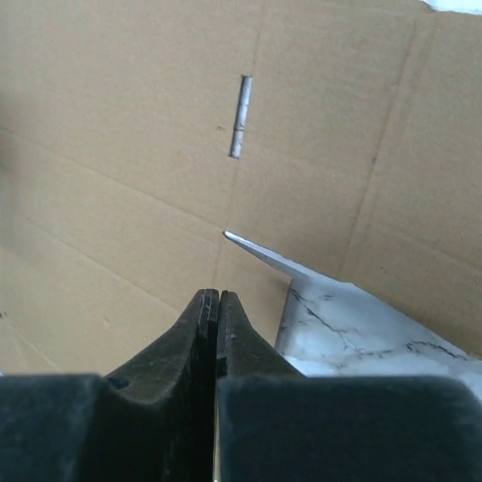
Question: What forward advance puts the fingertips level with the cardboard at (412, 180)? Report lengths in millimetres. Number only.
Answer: 19

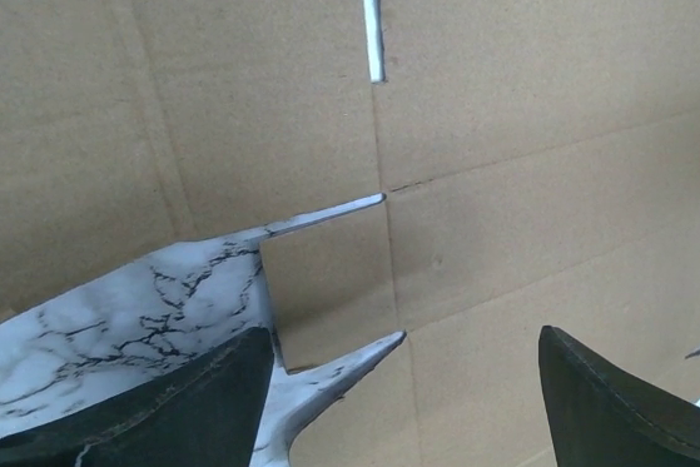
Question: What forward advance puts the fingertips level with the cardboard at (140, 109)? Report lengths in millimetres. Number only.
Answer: 18

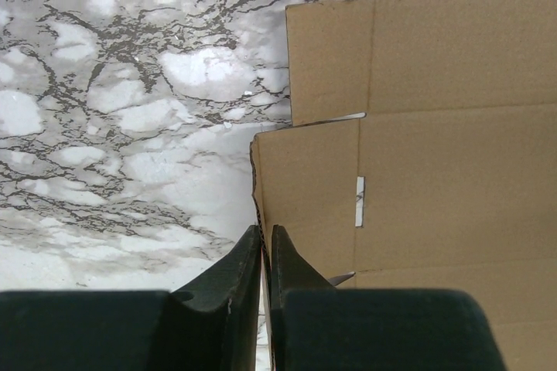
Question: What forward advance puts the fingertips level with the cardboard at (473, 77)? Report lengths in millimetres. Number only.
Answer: 52

